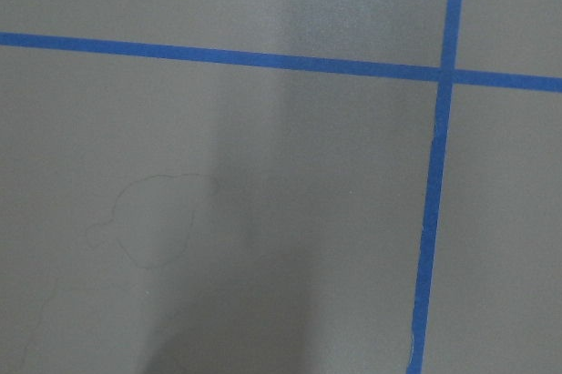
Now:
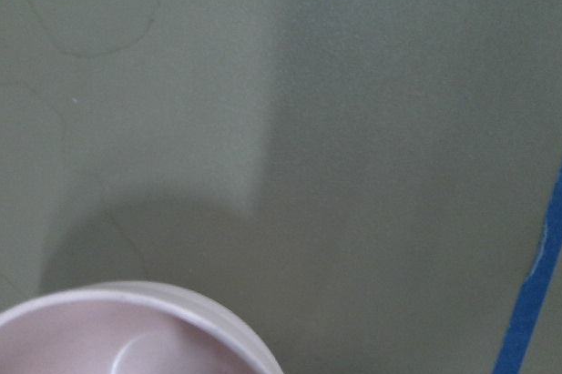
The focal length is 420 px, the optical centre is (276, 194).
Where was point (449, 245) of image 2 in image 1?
[362, 348]
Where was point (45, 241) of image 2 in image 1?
[134, 372]
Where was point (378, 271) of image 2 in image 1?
[325, 368]
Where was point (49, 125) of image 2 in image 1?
[133, 305]
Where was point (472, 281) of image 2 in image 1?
[378, 368]
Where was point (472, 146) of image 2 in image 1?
[364, 292]
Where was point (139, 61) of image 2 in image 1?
[180, 265]
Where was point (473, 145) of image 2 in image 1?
[365, 291]
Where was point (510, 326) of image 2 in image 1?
out of view
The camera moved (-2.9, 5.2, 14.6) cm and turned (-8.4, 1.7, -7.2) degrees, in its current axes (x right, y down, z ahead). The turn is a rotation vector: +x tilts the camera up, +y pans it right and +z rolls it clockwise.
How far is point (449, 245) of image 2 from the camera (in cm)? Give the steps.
Match in image 1: (362, 348)
Lens distortion: small
Without the rotation = (362, 348) rotated by (8.4, -1.7, 7.2) degrees = (330, 289)
Shift in x = 330 - 449 = -119 px
Pixels from centre = 330 - 276 = 54 px
Depth = (focal length · move right - pixels from centre · move ahead) / shift = (420 · (-2.9) - 54 · 14.6) / (-119) = (-1218 - 788.4) / (-119) = -2006.4 / (-119) = 16.9 cm
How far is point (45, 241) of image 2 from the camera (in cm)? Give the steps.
Match in image 1: (134, 372)
Lens distortion: small
Without the rotation = (134, 372) rotated by (8.4, -1.7, 7.2) degrees = (110, 286)
Shift in x = 110 - 45 = 65 px
Pixels from centre = 110 - 276 = -166 px
Depth = (focal length · move right - pixels from centre · move ahead) / shift = (420 · (-2.9) - (-166) · 14.6) / 65 = (-1218 - (-2423.6)) / 65 = 1205.6 / 65 = 18.5 cm
